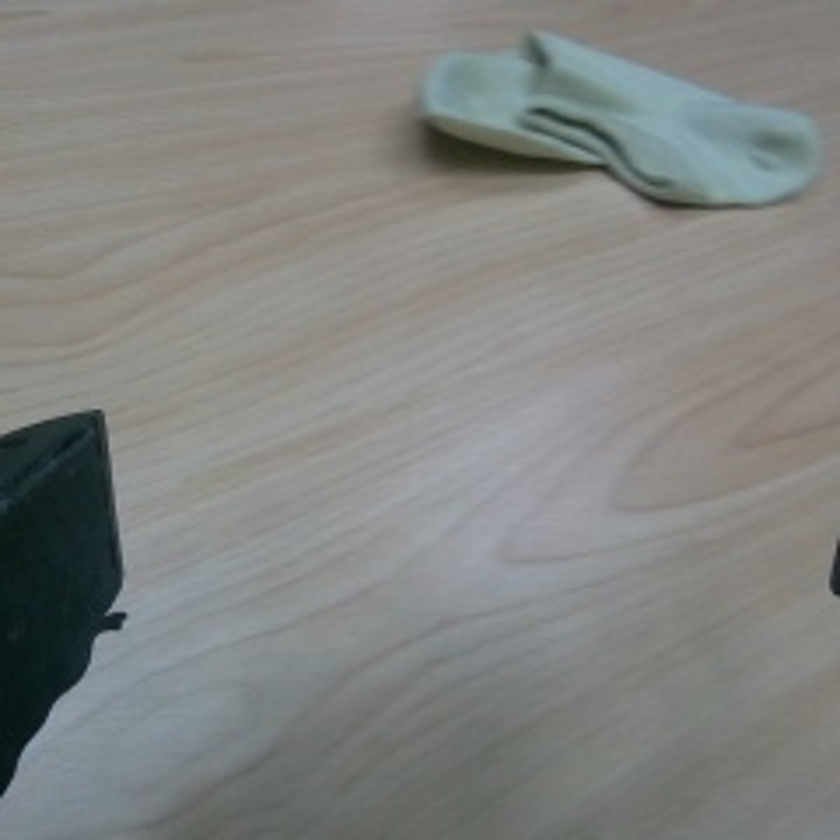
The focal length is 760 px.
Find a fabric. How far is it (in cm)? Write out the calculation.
Location: (551, 99)
Endpoints: (434, 64), (809, 179)
Size in the image = √((809 − 434)² + (179 − 64)²) = 392 px
Physical size ≈ 13.2 cm
Distance from the camera = focal length × physical size ÷ size in the image = 760 × 13.2 ÷ 392 = 25.6 cm
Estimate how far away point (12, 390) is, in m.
0.163
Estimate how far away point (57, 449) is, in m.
0.078
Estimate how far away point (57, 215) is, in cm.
20.6
